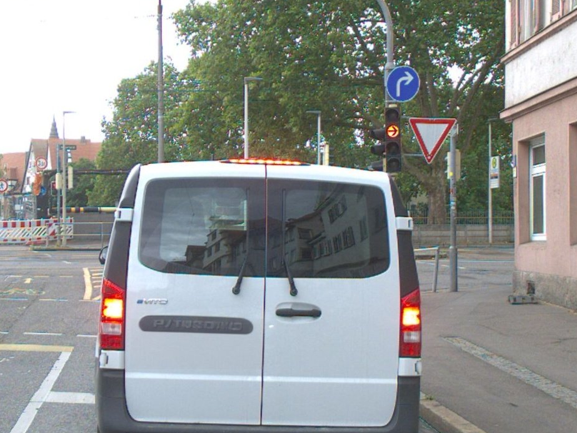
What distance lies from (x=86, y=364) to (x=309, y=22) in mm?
37105

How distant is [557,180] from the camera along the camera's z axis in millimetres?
17328

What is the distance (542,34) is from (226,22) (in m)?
28.0

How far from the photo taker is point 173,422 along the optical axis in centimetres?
538

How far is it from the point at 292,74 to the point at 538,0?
24.3 meters

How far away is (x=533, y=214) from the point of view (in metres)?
19.4

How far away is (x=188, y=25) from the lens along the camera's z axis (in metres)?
44.8

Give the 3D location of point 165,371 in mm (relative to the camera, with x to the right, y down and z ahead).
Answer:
(-658, 790, 5372)

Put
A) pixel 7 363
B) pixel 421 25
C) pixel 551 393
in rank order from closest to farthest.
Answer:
1. pixel 551 393
2. pixel 7 363
3. pixel 421 25

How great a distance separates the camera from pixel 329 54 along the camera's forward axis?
1677 inches

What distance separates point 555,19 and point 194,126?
109ft

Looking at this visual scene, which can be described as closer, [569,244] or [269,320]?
[269,320]

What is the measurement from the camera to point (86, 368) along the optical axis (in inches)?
417

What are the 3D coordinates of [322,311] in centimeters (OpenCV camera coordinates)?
(18, 49, 544)

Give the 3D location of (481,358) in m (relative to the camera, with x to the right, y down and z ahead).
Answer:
(2.14, 1.51, 11.43)

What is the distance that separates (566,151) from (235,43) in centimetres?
3173

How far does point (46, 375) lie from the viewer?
9.82 metres

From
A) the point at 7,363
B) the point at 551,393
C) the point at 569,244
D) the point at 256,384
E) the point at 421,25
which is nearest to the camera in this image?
the point at 256,384

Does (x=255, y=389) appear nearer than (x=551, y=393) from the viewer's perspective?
Yes

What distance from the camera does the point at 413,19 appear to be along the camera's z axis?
4430 cm

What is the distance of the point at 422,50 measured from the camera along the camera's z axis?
4510cm

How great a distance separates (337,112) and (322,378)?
148 ft
